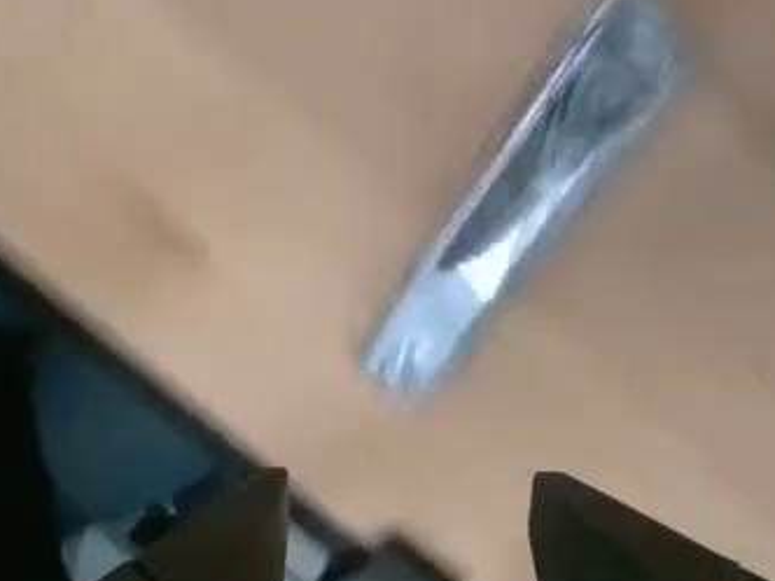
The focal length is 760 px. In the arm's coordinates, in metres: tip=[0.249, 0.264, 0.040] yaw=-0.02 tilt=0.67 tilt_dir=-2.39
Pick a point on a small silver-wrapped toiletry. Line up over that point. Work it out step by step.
Small silver-wrapped toiletry: at (531, 185)
Spot straight below the gripper: (535, 314)
Gap right in the picture ≈ -0.006 m
Gap up in the picture ≈ 0.026 m
Picture right, in the arm's axes = (cos(yaw), sin(yaw)) = (cos(-0.02), sin(-0.02)) = (1.000, -0.020)
Picture up, in the arm's axes = (-sin(yaw), cos(yaw)) = (0.020, 1.000)
Move = gap right × picture right + gap up × picture up = -0.006 × (1.000, -0.020) + 0.026 × (0.020, 1.000) = (-0.005, 0.026) m
New position = tip + move = (0.249, 0.264) + (-0.005, 0.026) = (0.244, 0.290) m
Distance to move = √((-0.005)² + 0.026²) = 0.026 m
Lined up already (within 0.02 m)? 0.026 ≥ 0.02, so no
